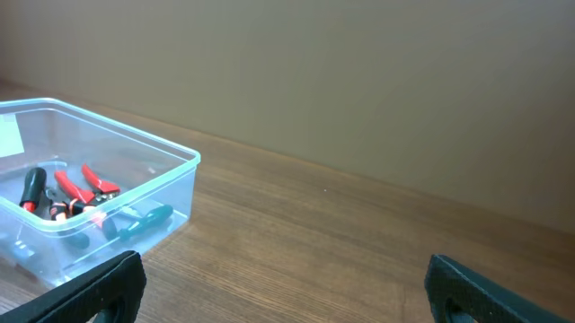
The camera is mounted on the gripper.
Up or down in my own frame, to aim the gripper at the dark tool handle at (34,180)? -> down
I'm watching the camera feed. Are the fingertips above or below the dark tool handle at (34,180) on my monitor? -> below
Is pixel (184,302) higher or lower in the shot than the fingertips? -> lower
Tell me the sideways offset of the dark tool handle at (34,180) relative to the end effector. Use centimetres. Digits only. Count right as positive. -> -32.6
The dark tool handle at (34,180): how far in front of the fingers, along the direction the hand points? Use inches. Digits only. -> 10.0
